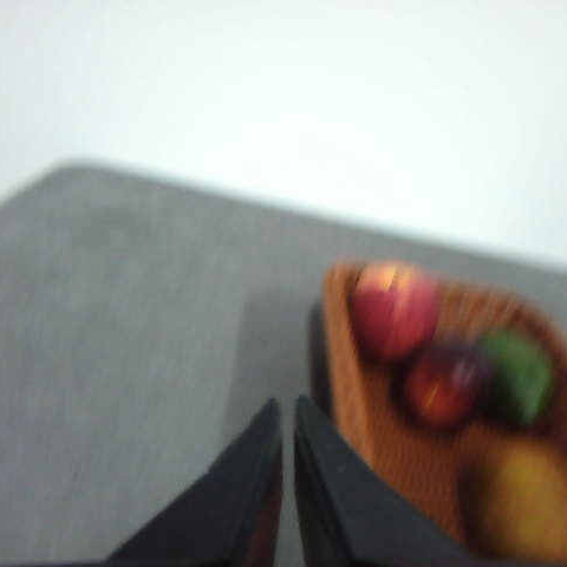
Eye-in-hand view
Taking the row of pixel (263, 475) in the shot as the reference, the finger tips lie above it.
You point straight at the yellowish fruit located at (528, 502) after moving 123 mm right and 132 mm down.
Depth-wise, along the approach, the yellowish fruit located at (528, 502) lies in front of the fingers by 116 mm.
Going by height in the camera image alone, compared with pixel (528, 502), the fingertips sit higher.
